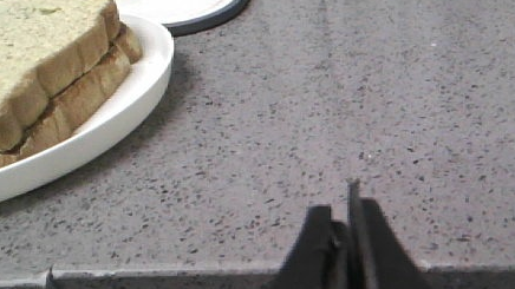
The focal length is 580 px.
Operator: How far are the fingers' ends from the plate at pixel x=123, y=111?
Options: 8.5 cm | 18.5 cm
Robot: 18.5 cm
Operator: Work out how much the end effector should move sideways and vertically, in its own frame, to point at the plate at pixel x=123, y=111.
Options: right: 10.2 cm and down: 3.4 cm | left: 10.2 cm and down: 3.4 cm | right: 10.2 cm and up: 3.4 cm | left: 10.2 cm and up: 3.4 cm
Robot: left: 10.2 cm and down: 3.4 cm
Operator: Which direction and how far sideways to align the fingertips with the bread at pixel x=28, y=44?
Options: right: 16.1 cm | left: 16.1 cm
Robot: left: 16.1 cm
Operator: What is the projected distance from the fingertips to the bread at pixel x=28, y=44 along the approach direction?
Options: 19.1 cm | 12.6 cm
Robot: 19.1 cm
